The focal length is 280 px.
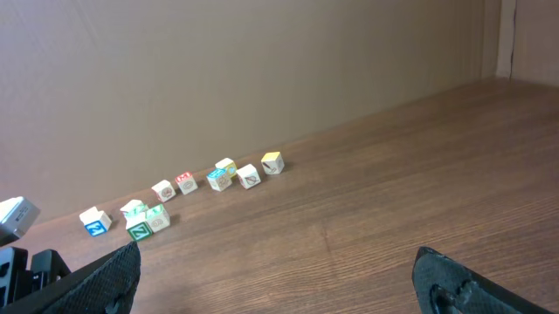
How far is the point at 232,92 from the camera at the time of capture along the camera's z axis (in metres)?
0.580

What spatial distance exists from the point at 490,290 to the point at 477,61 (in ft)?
2.303

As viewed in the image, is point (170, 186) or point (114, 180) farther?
point (114, 180)

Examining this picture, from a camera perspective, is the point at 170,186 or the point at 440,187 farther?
the point at 170,186

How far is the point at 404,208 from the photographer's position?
1.159 feet

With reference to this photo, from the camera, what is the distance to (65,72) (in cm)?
53.2

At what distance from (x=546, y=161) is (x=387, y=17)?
1.189ft

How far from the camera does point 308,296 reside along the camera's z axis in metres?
0.287

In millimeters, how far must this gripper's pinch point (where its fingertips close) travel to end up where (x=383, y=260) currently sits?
243

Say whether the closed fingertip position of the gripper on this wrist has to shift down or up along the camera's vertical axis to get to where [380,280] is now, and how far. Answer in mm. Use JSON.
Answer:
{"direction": "down", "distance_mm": 88}

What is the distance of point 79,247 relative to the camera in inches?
20.03

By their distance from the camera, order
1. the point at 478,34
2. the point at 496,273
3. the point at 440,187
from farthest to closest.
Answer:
1. the point at 478,34
2. the point at 440,187
3. the point at 496,273

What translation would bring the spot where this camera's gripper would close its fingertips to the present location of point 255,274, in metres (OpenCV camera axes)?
(-0.025, 0.104, 0.239)

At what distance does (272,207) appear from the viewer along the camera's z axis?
1.448ft

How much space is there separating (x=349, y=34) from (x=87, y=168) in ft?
2.044

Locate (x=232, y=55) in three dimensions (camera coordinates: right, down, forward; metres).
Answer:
(-0.085, -0.196, 0.549)

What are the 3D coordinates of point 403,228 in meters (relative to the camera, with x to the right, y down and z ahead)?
(0.147, 0.083, 0.327)

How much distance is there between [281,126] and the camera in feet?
2.044

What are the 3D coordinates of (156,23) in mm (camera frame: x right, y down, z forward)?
(-218, -242, 514)

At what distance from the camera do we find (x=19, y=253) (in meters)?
0.235

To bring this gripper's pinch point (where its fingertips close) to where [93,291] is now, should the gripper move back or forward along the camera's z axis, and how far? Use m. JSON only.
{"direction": "back", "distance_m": 0.023}

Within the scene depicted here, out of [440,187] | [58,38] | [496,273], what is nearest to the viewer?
[496,273]

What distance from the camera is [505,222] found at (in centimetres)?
29.2

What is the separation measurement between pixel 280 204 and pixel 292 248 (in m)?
0.096

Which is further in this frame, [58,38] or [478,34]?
[478,34]

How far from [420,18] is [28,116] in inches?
31.60

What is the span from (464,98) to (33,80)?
2.763 ft
